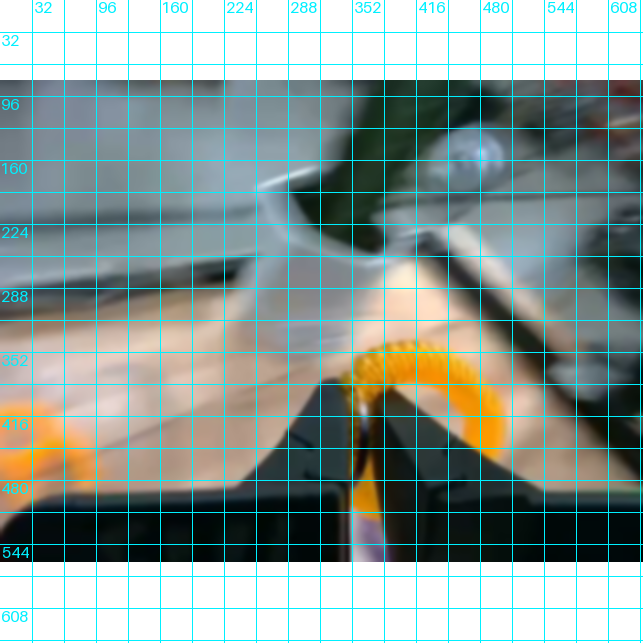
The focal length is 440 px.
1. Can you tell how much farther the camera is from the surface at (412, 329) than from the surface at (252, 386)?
18.3 centimetres
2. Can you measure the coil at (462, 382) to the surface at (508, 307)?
71.1 centimetres
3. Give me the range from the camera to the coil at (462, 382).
10.8 centimetres
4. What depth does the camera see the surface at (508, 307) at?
75.7 centimetres
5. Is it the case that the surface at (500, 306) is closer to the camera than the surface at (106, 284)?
No
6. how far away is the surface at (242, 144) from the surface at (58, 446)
276.7 centimetres
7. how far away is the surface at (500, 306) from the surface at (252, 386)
49.5 centimetres
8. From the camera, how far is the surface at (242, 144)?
278.7 centimetres
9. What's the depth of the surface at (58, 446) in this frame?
31.9 centimetres
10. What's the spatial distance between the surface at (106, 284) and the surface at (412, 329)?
39.0 centimetres
